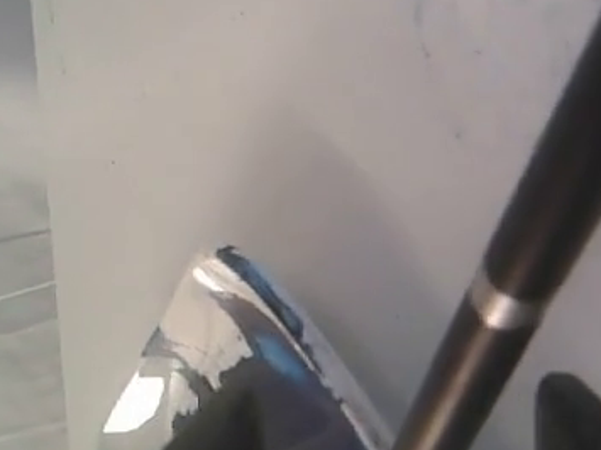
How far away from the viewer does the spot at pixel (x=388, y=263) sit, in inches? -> 7.5 in.
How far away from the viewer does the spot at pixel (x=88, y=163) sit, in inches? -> 15.4 in.
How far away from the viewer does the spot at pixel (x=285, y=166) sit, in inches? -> 8.8 in.
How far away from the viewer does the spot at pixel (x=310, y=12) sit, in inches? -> 7.7 in.
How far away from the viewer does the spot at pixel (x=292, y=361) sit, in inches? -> 8.8 in.
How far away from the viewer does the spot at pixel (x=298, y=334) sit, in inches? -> 7.5 in.
